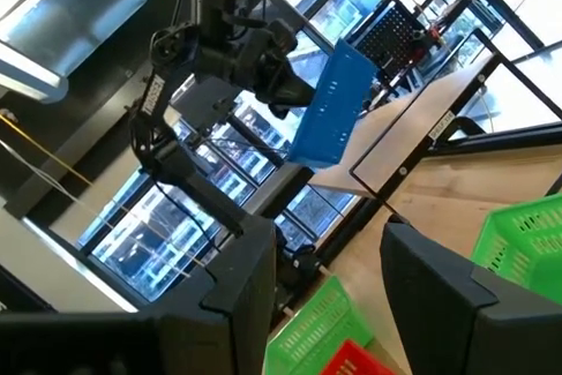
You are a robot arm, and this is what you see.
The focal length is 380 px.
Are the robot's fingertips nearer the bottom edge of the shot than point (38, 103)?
yes
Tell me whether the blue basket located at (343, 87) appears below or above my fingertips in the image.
above
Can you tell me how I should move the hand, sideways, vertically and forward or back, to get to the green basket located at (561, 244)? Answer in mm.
219 right, 117 down, 184 forward
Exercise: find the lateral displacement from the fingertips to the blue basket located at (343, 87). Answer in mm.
48 right
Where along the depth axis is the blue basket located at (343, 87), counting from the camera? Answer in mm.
474
